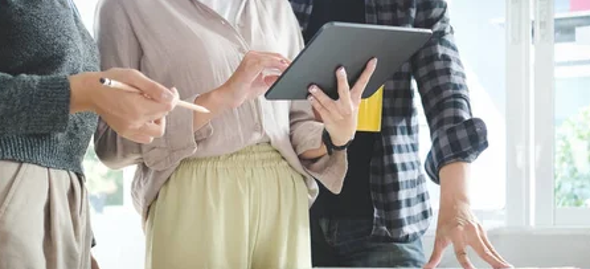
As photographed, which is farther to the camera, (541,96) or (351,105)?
(541,96)

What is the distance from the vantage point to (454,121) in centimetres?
182

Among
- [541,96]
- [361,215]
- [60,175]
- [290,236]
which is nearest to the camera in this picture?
[60,175]

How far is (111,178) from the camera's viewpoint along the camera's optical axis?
348 centimetres

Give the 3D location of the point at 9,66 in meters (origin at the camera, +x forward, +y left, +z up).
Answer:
(1.19, 0.40, 0.10)

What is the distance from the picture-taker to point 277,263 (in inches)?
58.4

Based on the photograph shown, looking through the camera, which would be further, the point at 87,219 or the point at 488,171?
the point at 488,171

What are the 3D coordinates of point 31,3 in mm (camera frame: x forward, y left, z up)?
(1225, 383, 190)

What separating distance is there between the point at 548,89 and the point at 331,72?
1528mm

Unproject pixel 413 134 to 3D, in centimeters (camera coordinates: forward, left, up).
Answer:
(193, -27, 0)

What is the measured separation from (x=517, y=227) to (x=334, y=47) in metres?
1.57

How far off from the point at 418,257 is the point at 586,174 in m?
1.16

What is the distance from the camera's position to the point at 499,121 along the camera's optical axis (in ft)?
9.48

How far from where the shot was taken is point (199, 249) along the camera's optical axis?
1.41m

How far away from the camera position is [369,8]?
1910 millimetres

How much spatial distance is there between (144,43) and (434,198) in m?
1.68

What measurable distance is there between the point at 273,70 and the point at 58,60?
0.41 metres

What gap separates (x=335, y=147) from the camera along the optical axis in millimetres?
1600

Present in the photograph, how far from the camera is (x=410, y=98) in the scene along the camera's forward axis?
191 centimetres

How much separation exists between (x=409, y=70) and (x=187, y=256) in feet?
2.50

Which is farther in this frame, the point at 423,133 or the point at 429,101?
the point at 423,133

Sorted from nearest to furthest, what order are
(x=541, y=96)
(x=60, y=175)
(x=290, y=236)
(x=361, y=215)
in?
1. (x=60, y=175)
2. (x=290, y=236)
3. (x=361, y=215)
4. (x=541, y=96)

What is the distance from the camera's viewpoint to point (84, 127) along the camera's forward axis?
4.28ft
